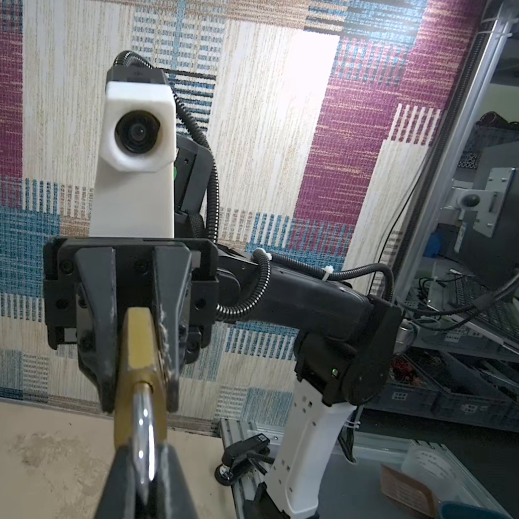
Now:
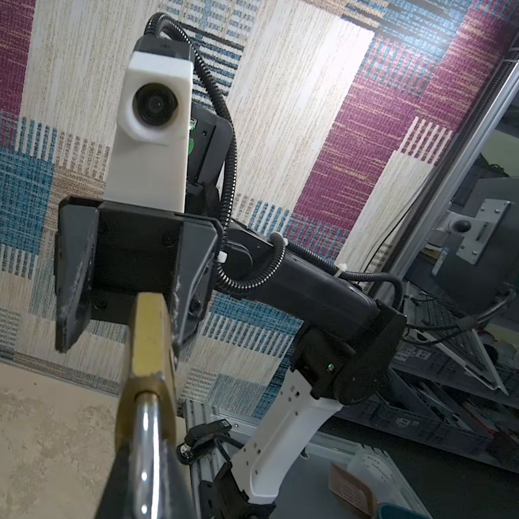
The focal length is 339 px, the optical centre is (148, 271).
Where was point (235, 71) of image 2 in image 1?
[212, 99]
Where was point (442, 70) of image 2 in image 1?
[416, 55]
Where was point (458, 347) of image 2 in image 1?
[491, 324]
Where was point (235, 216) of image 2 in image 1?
[235, 232]
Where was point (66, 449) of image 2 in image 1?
hidden
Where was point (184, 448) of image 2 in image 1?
[223, 469]
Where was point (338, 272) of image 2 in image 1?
[326, 275]
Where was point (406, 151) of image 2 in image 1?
[396, 138]
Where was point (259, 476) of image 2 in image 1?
[294, 493]
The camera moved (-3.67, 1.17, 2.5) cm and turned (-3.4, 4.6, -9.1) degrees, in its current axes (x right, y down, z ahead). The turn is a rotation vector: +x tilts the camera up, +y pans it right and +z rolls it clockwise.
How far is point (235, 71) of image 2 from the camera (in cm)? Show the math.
Match in image 1: (212, 99)
Lens distortion: small, but non-square pixels can throw off triangulation
Depth by eye ≈ 59.4 cm
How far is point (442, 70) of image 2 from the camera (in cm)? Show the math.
Match in image 1: (416, 55)
Lens distortion: small, but non-square pixels can throw off triangulation
Depth by eye ≈ 59.1 cm
